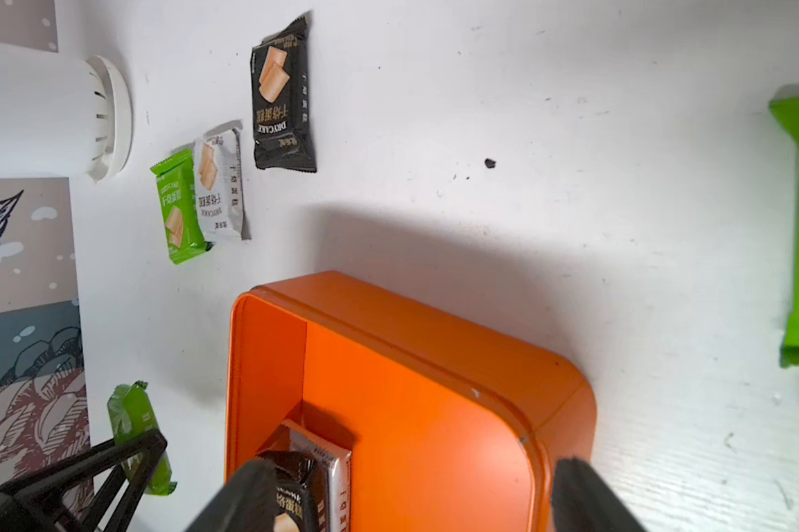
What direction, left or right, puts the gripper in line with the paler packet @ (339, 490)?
Left
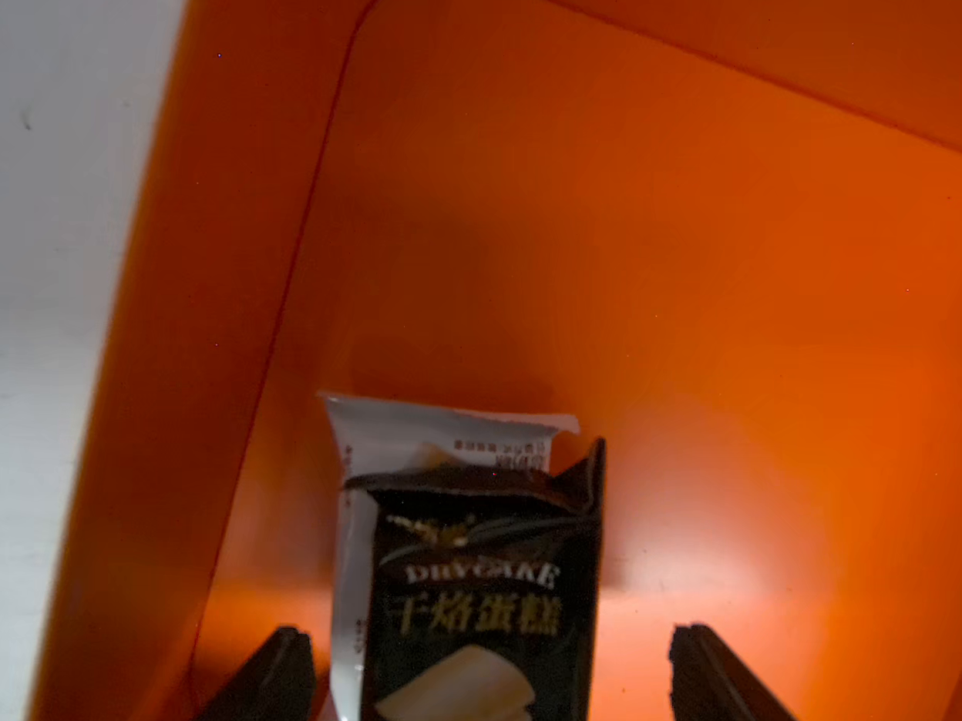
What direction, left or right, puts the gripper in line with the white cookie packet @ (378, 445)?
Left
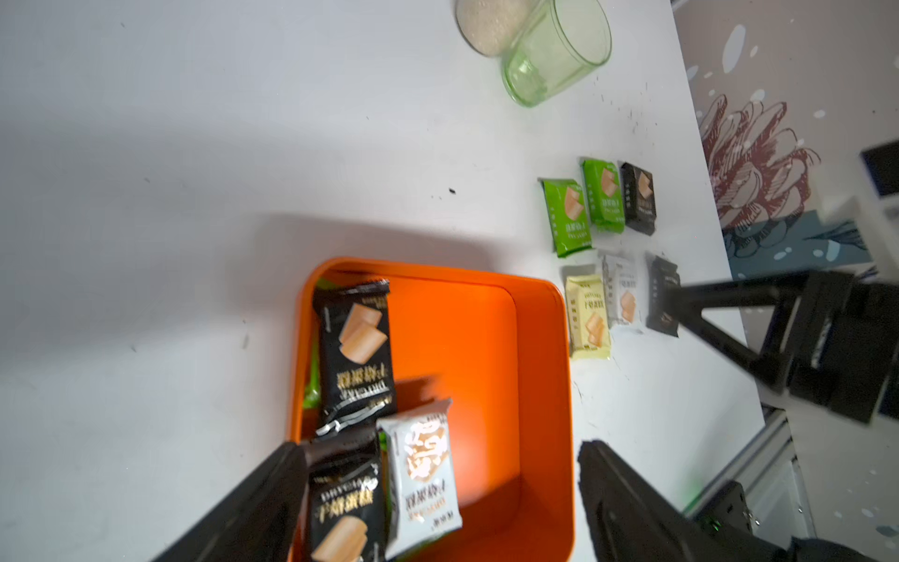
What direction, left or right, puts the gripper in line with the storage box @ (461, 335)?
Right
